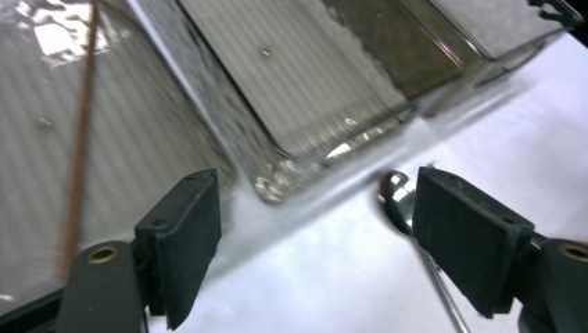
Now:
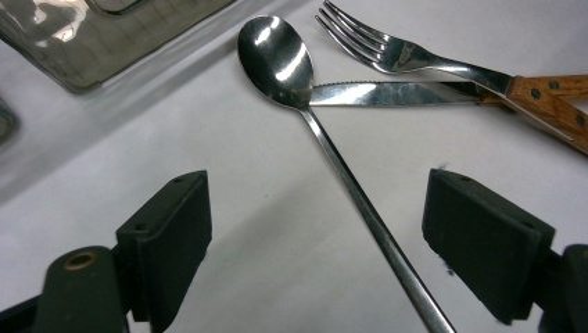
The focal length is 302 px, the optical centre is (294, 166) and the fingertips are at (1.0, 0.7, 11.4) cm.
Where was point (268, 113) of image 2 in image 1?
[391, 236]
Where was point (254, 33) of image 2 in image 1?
[394, 189]
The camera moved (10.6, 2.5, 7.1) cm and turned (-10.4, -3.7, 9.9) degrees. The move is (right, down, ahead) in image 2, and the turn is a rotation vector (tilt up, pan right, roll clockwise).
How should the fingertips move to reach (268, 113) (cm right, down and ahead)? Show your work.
In image 1: (391, 236)
Lens distortion: small
Corrected for the turn = (391, 236) rotated by (10.4, 3.7, -9.9) degrees = (417, 162)
Parallax in x = 417 - 268 = 149 px
Pixels from centre = 417 - 294 = 123 px
Depth = (focal length * move right - pixels from centre * move ahead) / parallax = (302 * 10.6 - 123 * 7.1) / 149 = (3201.2 - 873.3) / 149 = 2327.9 / 149 = 15.6 cm
Right of the camera = (x - centre x) * depth / focal length = (268 - 294) * 15.6 / 302 = -1.3 cm
Down from the camera = (y - centre y) * depth / focal length = (113 - 166) * 15.6 / 302 = -2.7 cm
Offset = (right, down, depth) - fingertips = (-1.3, -2.7, 15.6) - (1.0, 0.7, 11.4) = (-2.3, -3.4, 4.2) cm
Between the fingers? no
